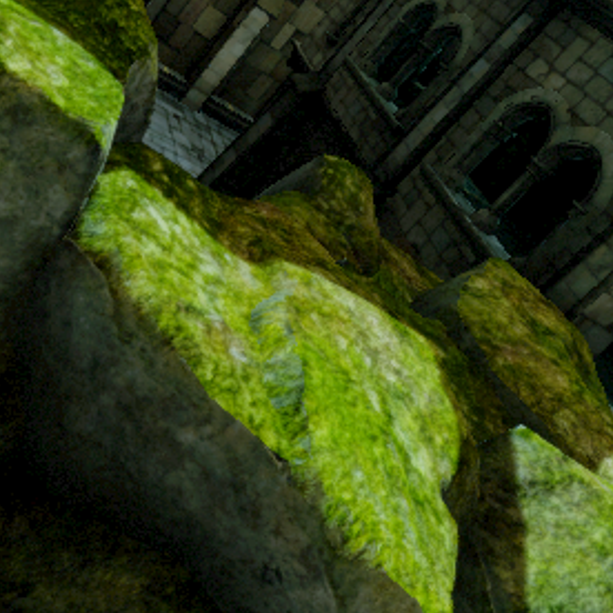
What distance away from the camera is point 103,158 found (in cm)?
285

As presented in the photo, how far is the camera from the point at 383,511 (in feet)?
9.80

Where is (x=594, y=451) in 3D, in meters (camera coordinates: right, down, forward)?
(2.14, 1.01, 5.90)

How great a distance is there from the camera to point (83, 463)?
3.08 m

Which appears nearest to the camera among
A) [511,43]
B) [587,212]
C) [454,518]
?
[454,518]

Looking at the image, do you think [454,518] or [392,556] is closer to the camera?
[392,556]

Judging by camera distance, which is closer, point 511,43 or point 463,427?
point 463,427

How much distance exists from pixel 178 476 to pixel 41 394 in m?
0.70

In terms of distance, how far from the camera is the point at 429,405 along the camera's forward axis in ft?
13.3

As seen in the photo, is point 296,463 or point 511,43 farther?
point 511,43

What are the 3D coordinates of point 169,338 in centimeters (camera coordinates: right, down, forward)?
(-55, 11, 286)

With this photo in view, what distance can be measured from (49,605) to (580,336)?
6.64 m

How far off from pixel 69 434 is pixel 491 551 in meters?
2.32

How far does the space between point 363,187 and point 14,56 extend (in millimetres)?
5341

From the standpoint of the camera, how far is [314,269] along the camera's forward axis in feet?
13.5

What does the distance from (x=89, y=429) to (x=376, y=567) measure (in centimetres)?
121

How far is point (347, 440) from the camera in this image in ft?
9.97

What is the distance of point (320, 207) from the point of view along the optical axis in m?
7.11

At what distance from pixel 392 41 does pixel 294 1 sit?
1209 centimetres

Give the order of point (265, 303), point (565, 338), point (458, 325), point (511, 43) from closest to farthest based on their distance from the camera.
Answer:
point (265, 303) < point (458, 325) < point (565, 338) < point (511, 43)

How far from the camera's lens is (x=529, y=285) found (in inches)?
326

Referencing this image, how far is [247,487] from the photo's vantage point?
113 inches

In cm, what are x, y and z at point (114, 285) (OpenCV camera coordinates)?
(-79, -10, 291)
